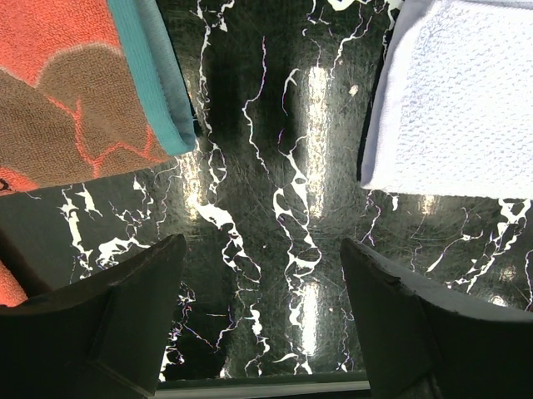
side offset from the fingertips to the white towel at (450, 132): 4.4 inches to the right
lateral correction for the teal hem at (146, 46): left
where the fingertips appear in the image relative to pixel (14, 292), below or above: above
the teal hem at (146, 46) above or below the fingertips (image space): above
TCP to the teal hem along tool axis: 3.2 inches
